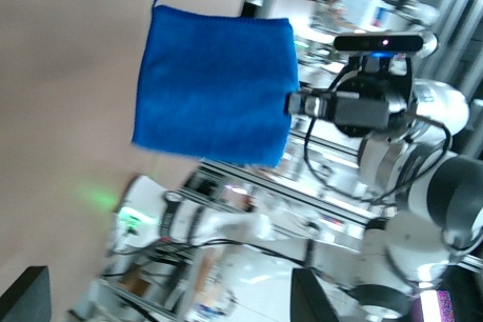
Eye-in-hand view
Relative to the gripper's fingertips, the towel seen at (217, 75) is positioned 0.033 m to the right, 0.105 m up and 0.279 m forward.
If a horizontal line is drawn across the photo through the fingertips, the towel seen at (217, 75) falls above it.
